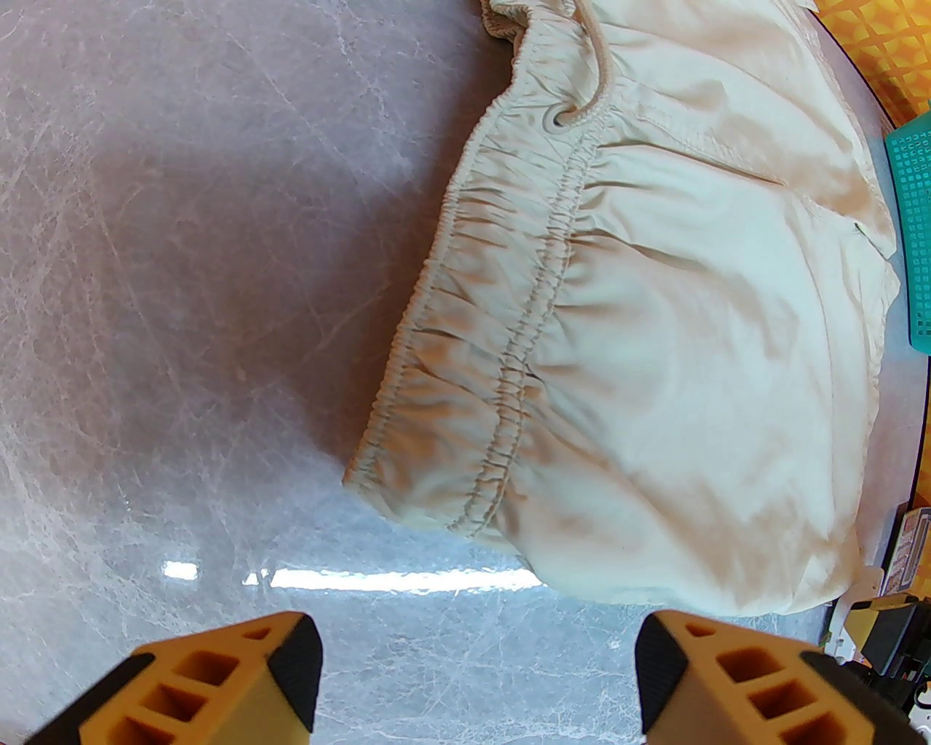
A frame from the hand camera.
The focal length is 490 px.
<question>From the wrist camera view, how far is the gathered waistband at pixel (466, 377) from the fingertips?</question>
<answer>Approximately 7.5 centimeters.</answer>
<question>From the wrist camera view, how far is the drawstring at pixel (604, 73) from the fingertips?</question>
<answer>Approximately 19.5 centimeters.</answer>
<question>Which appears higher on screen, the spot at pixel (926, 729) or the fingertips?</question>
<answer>The fingertips.</answer>
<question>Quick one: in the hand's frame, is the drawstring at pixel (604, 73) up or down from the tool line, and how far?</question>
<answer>12.3 centimeters up.</answer>
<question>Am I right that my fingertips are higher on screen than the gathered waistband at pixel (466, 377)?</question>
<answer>No.</answer>
